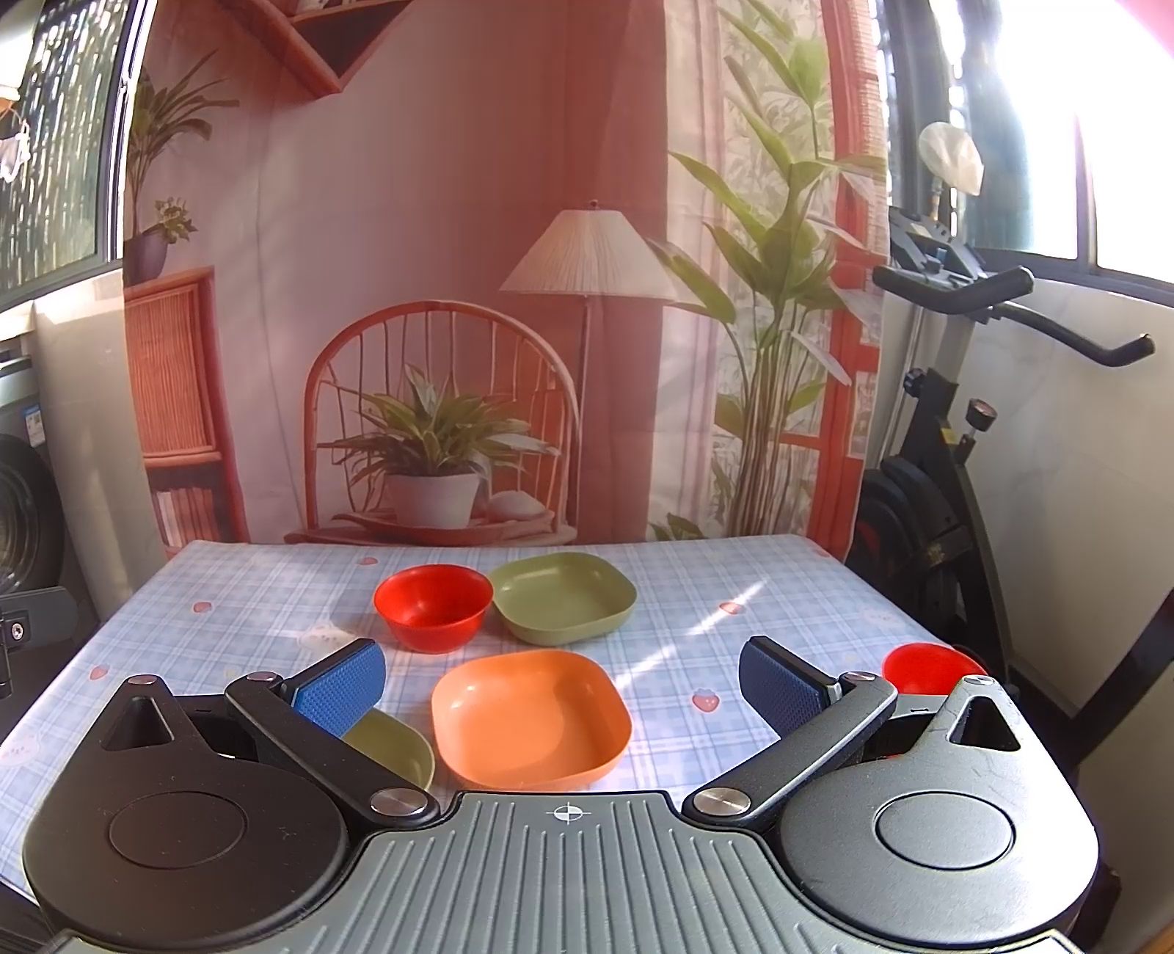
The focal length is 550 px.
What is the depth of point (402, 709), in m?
0.44
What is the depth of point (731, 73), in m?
0.59
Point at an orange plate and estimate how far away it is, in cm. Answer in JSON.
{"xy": [540, 720], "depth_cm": 43.5}
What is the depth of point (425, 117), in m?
0.59
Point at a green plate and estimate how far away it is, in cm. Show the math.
Pixel: (556, 597)
Edge pixels: (499, 613), (630, 580)
Apparent size = sqrt((630 - 499)^2 + (613 - 580)^2) = 135 px
Real size: about 14.6 cm
Depth = focal length * real size / apparent size = 550 * 14.6 / 135 = 59.5 cm
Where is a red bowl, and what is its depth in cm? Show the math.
Pixel: (434, 607)
Edge pixels: (376, 609), (486, 609)
Apparent size = 486 - 376 = 110 px
Real size: about 11.1 cm
Depth = focal length * real size / apparent size = 550 * 11.1 / 110 = 55.5 cm
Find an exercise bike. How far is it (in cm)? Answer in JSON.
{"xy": [919, 544], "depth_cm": 82.3}
